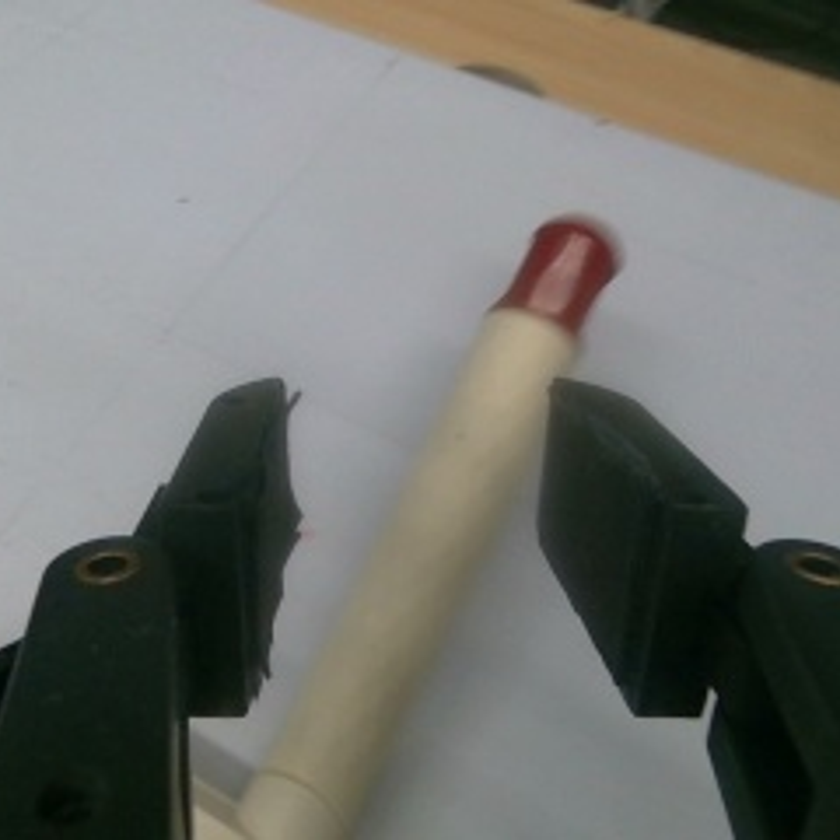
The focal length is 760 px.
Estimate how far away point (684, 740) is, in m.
0.17
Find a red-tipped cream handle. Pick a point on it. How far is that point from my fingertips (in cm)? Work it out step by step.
Where the fingertips would meet: pixel (415, 464), depth ≈ 11.2 cm
Red-tipped cream handle: pixel (309, 789), depth ≈ 14.3 cm
Ahead = object depth - fingertip depth = 14.3 - 11.2 = 3.1 cm
Right of the fingertips ≈ -1.7 cm
Down from the fingertips ≈ 6.3 cm
Distance = √(ahead² + right² + down²) = √(3.1² + (-1.7)² + 6.3²) = 7.2 cm
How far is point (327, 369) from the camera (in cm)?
21.4
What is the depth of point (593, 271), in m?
0.20
